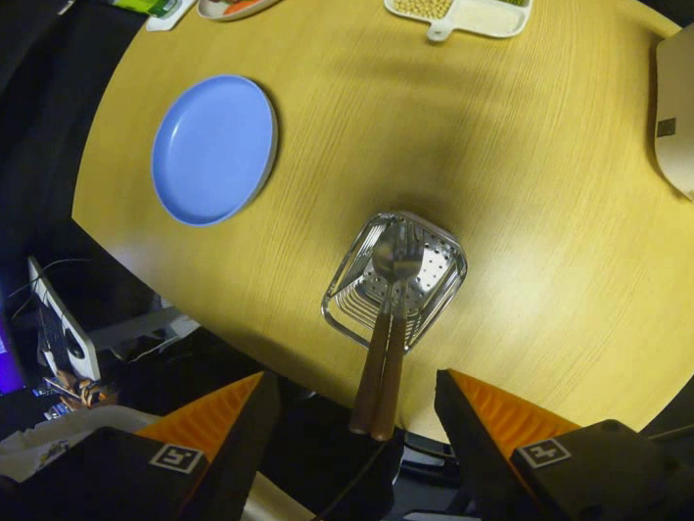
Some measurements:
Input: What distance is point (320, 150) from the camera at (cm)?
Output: 30.8 centimetres.
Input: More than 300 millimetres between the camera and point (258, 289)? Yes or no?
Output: Yes.
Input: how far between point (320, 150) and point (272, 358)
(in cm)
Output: 28.9 centimetres.
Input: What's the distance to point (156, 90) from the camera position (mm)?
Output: 390 millimetres.
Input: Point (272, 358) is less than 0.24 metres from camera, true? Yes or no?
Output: No.
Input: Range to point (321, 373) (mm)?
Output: 359 millimetres.
